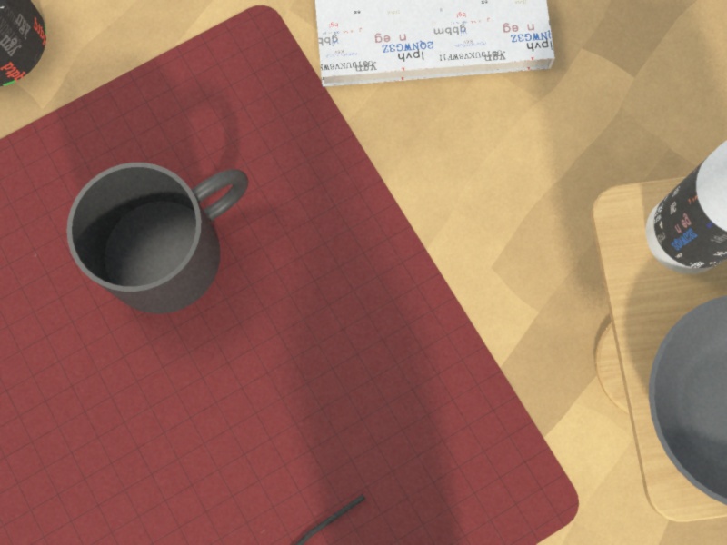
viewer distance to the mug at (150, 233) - 25 inches
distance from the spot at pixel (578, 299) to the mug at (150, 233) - 12 inches
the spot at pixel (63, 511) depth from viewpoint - 23 inches
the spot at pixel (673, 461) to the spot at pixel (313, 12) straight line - 16 inches
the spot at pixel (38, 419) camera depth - 24 inches
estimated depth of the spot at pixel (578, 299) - 25 inches
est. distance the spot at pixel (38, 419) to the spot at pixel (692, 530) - 17 inches
